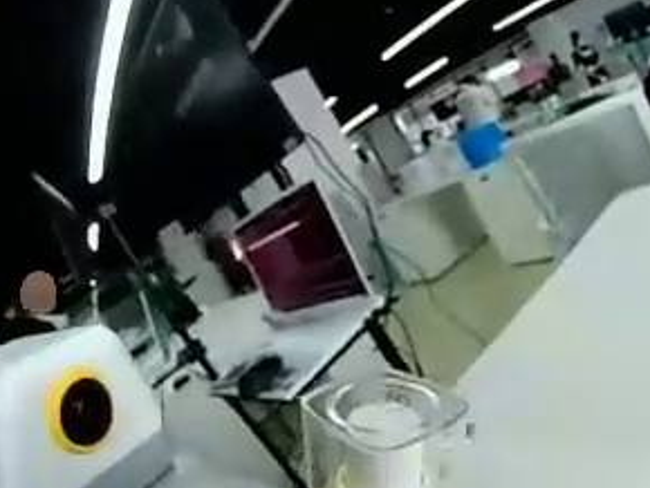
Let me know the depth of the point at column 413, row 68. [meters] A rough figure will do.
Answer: Approximately 5.53 meters.
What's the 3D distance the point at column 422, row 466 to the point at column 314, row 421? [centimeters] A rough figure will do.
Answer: That's roughly 2 centimeters.
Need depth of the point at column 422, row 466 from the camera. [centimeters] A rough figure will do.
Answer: Somewhere near 8 centimeters.
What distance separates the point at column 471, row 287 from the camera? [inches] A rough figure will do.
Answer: That's 127 inches.
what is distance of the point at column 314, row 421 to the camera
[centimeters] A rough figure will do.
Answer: Roughly 9 centimeters from the viewpoint.
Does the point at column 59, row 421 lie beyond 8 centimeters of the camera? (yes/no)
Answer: yes
